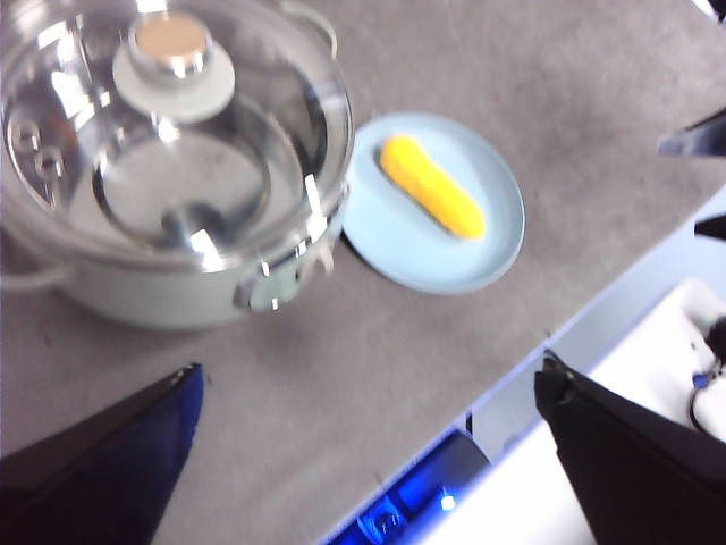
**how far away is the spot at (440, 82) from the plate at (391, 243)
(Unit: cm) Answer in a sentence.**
The direct distance between the plate at (391, 243) and the spot at (440, 82) works out to 23 cm.

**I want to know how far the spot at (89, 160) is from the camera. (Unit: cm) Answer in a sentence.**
The depth at the spot at (89, 160) is 41 cm.

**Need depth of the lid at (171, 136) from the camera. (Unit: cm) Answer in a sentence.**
The depth of the lid at (171, 136) is 45 cm.

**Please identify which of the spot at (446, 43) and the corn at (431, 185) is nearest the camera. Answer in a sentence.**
Between the spot at (446, 43) and the corn at (431, 185), the one closer to the camera is the corn at (431, 185).

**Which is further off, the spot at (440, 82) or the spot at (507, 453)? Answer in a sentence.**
Between the spot at (440, 82) and the spot at (507, 453), the more distant from the lens is the spot at (440, 82).

